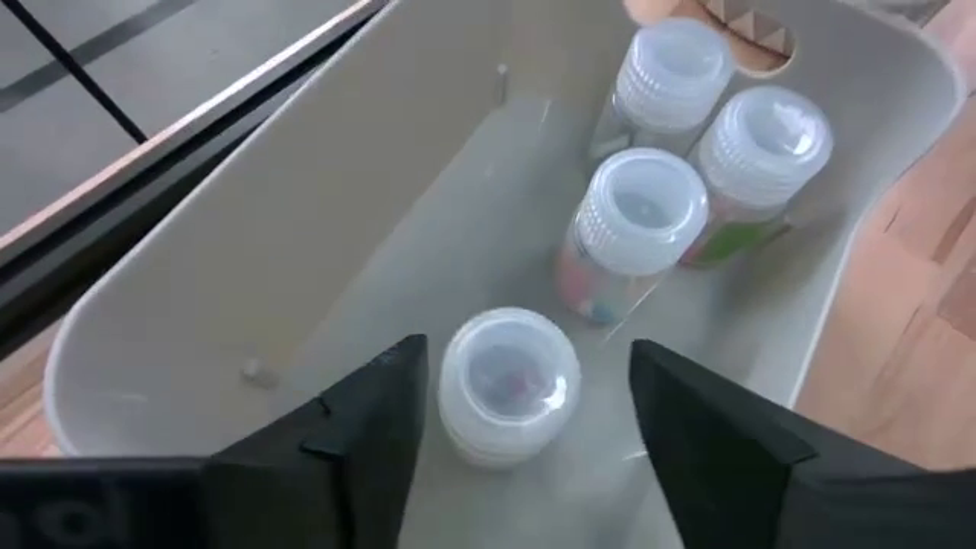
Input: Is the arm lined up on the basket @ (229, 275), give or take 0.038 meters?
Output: No
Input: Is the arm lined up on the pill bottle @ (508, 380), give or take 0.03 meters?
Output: Yes
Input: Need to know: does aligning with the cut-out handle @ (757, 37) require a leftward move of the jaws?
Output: No
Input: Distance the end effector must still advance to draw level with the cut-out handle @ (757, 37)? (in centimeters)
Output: 17 centimeters
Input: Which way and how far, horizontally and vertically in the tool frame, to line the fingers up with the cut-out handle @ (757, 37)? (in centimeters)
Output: Right 12 centimeters / up 8 centimeters
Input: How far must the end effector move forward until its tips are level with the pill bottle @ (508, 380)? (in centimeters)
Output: 1 centimeter
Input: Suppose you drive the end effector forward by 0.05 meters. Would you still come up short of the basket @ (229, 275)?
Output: No
